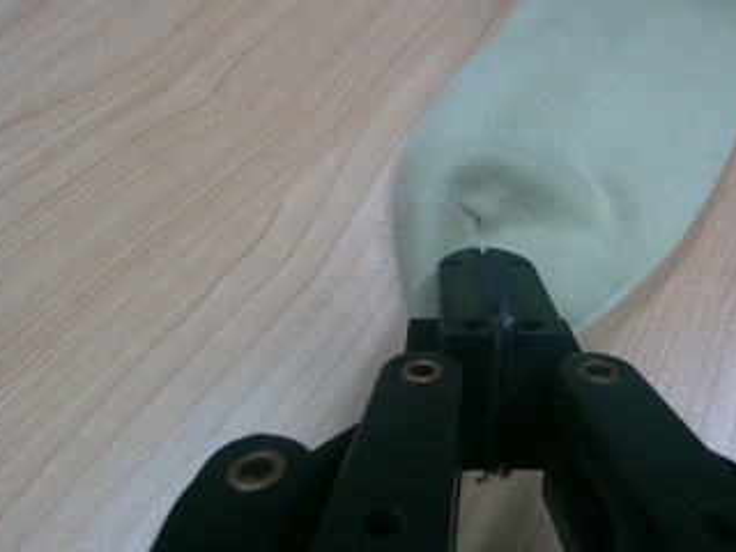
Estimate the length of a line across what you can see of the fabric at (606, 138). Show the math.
Physical span: about 7.4 cm
Endpoints: (485, 49), (699, 207)
Apparent span = sqrt((699 - 485)^2 + (207 - 49)^2) = 266 px
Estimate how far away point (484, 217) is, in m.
0.110
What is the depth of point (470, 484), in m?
0.097
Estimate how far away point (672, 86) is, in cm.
13.3
